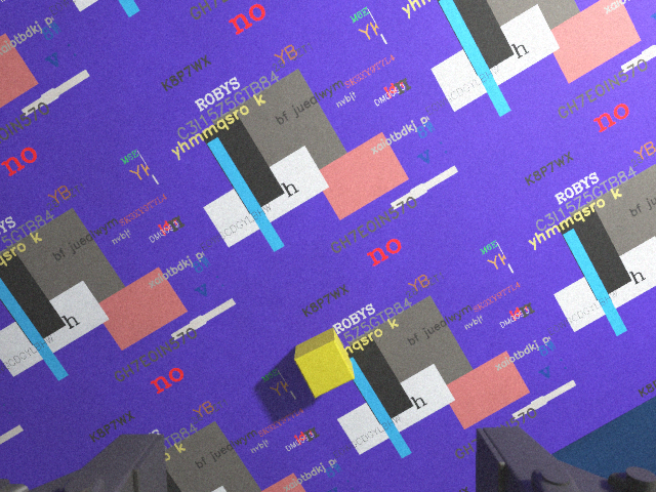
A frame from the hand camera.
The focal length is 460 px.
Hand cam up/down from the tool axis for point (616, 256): Up.
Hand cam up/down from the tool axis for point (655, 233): Up.
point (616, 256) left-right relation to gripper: Right.
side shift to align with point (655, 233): Right 23 centimetres.
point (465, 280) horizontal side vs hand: Right.
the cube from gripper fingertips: 19 centimetres.
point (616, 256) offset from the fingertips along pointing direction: 22 centimetres.
